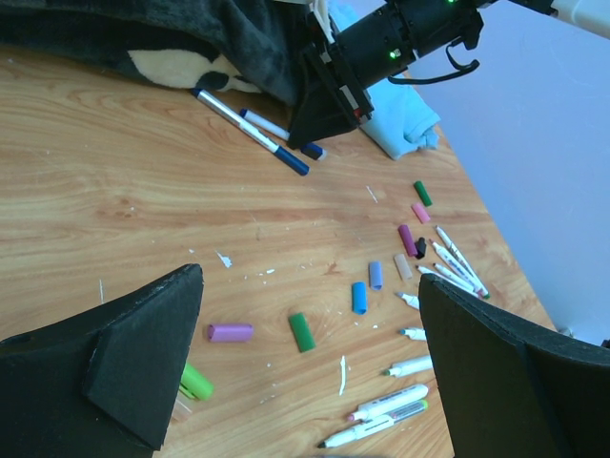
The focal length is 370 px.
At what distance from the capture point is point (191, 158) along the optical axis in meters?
0.32

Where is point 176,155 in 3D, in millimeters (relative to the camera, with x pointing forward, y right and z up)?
(316, -114, 66)

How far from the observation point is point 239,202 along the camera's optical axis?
33.5 cm

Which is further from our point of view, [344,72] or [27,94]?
[344,72]

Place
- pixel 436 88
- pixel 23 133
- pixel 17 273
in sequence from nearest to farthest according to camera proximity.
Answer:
1. pixel 17 273
2. pixel 23 133
3. pixel 436 88

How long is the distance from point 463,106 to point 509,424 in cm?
86.8

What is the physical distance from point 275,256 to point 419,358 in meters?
0.19

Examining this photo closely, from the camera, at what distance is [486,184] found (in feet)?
2.63

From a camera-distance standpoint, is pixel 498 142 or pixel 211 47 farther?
pixel 498 142

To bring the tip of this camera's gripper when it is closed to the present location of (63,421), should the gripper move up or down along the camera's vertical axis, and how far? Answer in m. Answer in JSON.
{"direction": "down", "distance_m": 0.017}

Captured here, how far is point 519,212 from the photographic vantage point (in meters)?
0.76

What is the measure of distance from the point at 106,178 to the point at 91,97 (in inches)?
3.00

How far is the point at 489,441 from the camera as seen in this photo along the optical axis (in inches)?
3.49

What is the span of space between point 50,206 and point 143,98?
13.5 centimetres

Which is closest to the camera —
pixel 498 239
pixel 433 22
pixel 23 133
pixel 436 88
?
pixel 23 133

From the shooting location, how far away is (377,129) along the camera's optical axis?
0.55 meters

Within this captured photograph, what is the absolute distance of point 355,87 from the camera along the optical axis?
1.118ft

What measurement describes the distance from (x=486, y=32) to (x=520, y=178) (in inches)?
12.64

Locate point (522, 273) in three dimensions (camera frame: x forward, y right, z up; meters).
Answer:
(0.708, 0.407, -0.079)

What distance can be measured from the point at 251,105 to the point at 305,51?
0.11 meters

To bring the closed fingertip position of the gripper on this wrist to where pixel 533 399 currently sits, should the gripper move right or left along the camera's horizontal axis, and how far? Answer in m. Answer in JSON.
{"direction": "right", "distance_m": 0.044}

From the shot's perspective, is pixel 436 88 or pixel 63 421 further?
pixel 436 88

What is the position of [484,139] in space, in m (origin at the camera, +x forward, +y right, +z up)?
(0.801, 0.376, 0.200)

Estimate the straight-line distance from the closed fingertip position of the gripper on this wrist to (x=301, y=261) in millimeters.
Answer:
199

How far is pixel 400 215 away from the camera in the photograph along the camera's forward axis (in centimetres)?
51.1

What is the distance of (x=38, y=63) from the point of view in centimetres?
27.5

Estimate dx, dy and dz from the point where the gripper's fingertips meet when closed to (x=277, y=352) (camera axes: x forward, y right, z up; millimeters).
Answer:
(136, -25, -74)
